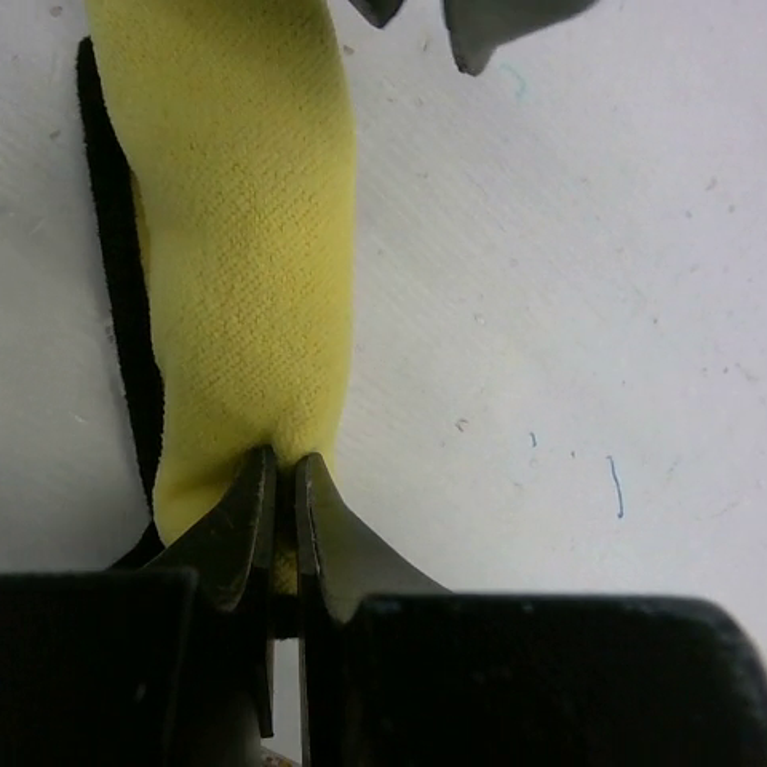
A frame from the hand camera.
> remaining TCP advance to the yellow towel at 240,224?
Looks like 3.6cm.
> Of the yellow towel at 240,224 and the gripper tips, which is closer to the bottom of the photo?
The gripper tips are nearer the bottom of the photo than the yellow towel at 240,224.
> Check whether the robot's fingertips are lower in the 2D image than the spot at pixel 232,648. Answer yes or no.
No.
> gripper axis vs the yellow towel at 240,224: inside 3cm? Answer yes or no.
no
